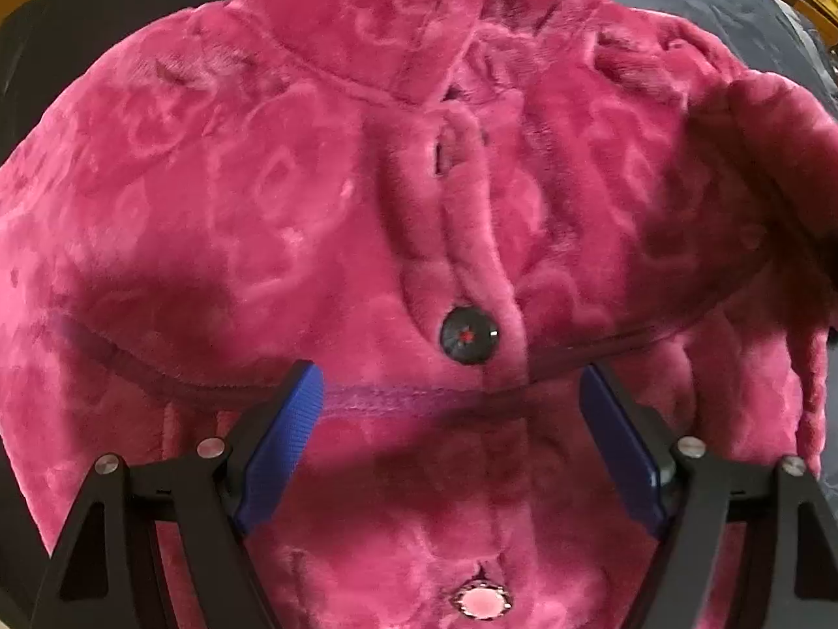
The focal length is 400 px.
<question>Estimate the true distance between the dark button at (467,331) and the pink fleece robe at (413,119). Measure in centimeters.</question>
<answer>8.2 cm</answer>
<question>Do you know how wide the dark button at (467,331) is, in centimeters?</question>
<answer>Looks like 1.9 cm.</answer>
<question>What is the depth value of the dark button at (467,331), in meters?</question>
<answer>Around 0.130 m.</answer>
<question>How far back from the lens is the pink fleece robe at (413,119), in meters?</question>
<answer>Its depth is about 0.150 m.</answer>
